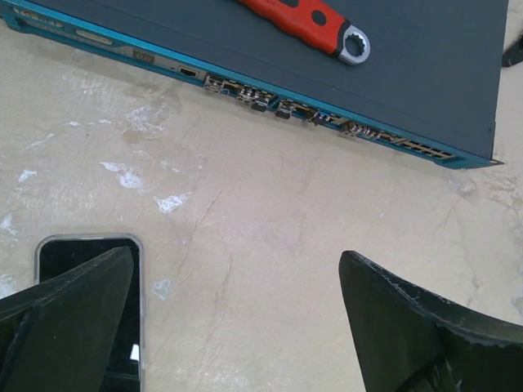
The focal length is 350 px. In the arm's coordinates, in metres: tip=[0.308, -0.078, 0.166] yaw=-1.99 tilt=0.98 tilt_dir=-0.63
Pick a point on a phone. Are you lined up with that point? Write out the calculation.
Phone: pixel (63, 251)
Going straight down, the gripper lands at: (184, 246)
Gap right in the picture ≈ -0.090 m
Gap up in the picture ≈ -0.003 m
Picture right, in the arm's axes = (cos(yaw), sin(yaw)) = (cos(-1.99), sin(-1.99)) = (-0.407, -0.913)
Picture up, in the arm's axes = (-sin(yaw), cos(yaw)) = (0.913, -0.407)
Move = gap right × picture right + gap up × picture up = -0.090 × (-0.407, -0.913) + (-0.003) × (0.913, -0.407) = (0.034, 0.083) m
Goal = tip + move = (0.308, -0.078) + (0.034, 0.083) = (0.342, 0.005) m
Length of the move = √(0.034² + 0.083²) = 0.090 m
Lined up (within 0.02 m)? 0.090 ≥ 0.02, so no
